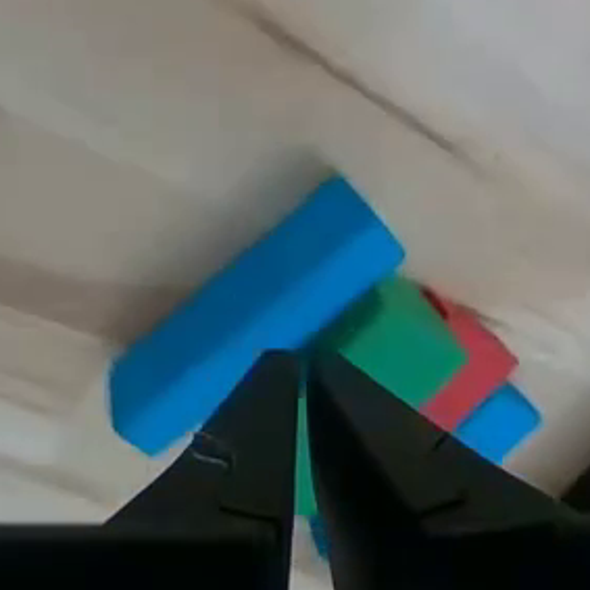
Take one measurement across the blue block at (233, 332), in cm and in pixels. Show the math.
Real size ≈ 7.6 cm
Edges: (118, 430), (374, 213)
Apparent size = √((374 − 118)² + (430 − 213)²) = 336 px
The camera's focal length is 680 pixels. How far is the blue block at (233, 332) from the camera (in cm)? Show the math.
Distance = focal length × real size / apparent size = 680 × 7.6 / 336 = 15.4 cm
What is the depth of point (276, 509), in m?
0.060
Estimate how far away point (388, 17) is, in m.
0.142
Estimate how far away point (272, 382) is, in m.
0.091
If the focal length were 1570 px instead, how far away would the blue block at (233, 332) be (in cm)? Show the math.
Distance = focal length × real size / apparent size = 1570 × 7.6 / 336 = 35.5 cm
